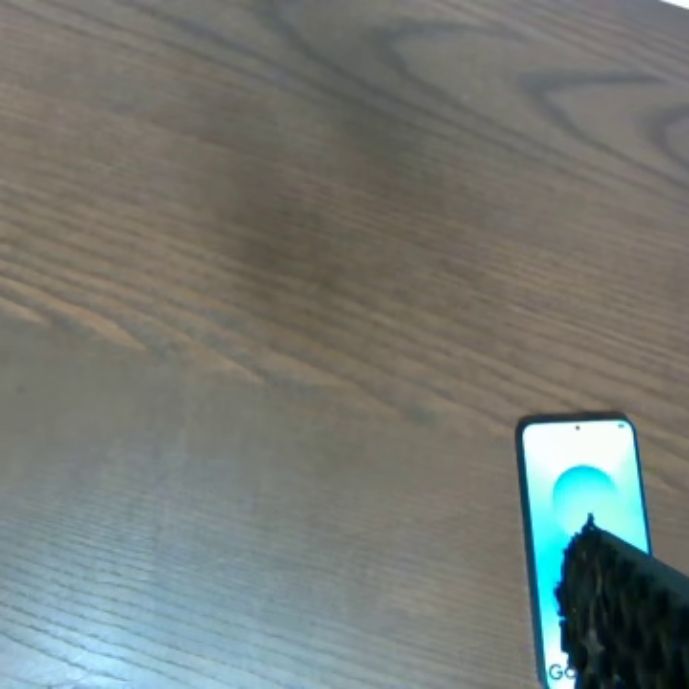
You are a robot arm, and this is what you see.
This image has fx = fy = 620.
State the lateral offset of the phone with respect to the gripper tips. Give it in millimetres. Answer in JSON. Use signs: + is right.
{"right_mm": 183}
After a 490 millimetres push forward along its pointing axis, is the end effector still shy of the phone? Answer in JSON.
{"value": false}
